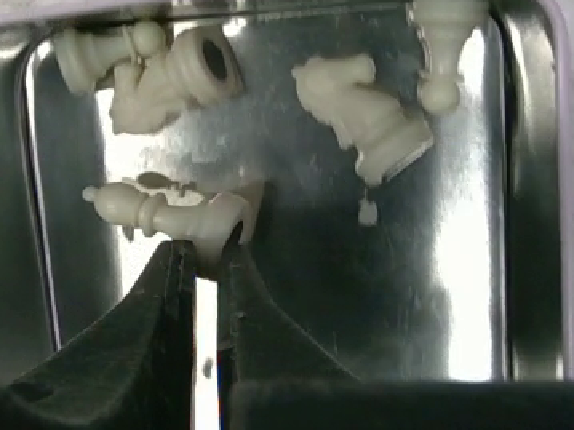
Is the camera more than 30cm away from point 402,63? nope
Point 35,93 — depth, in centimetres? 16.5cm
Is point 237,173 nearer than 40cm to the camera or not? yep
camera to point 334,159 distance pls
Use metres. 0.163m
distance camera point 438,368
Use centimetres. 17.1cm
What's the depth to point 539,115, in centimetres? 14.8cm
